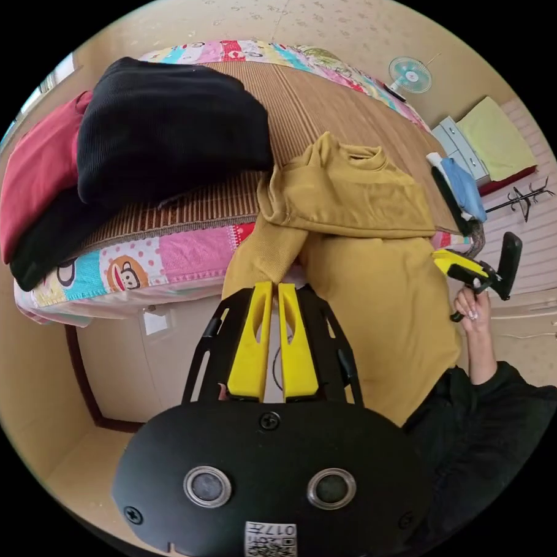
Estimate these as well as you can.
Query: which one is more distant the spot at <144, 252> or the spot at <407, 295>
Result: The spot at <407, 295>
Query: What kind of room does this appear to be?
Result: It looks like a bedroom.
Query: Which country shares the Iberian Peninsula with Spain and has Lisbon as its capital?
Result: That country is Portugal.
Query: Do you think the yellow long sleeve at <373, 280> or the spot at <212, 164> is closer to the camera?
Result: The spot at <212, 164>
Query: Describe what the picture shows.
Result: A fisheye view shows a black and yellow gripper in front of a mustard-yellow long-sleeved top hanging partly off a bed, with dark and red clothes piled to the left and a person's hand holding another yellow and black device on the right.
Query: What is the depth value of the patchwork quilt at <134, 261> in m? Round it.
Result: 0.25 m
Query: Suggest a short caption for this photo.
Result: Handling a mustard sweatshirt beside a bed
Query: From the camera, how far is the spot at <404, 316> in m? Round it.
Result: 0.29 m
